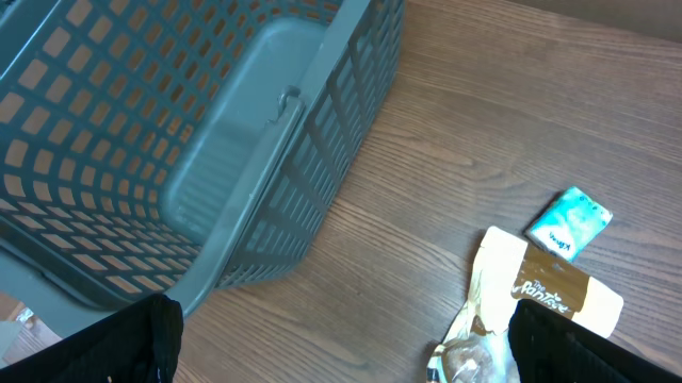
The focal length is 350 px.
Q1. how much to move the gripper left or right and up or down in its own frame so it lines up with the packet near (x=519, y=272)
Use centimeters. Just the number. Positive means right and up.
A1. (18, -16)

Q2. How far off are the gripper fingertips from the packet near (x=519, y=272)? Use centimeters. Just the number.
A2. 32

